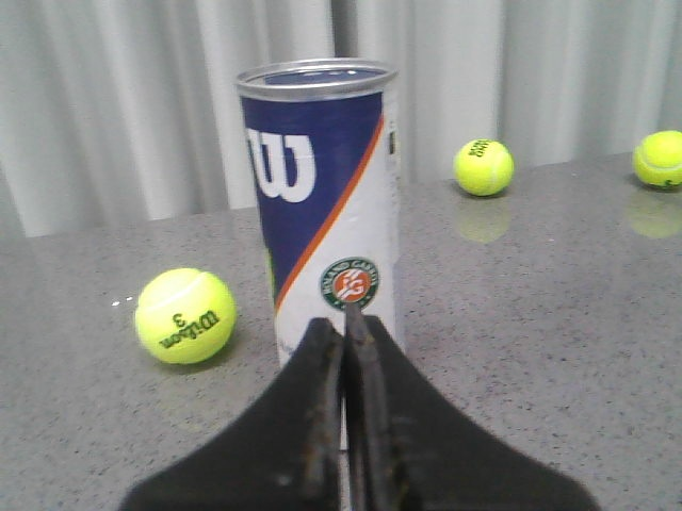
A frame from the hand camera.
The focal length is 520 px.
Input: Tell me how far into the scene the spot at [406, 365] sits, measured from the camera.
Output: 9.4 centimeters
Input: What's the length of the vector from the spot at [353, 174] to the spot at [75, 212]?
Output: 51.3 centimeters
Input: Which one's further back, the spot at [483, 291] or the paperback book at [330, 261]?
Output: No paperback book in view, so I can't say.
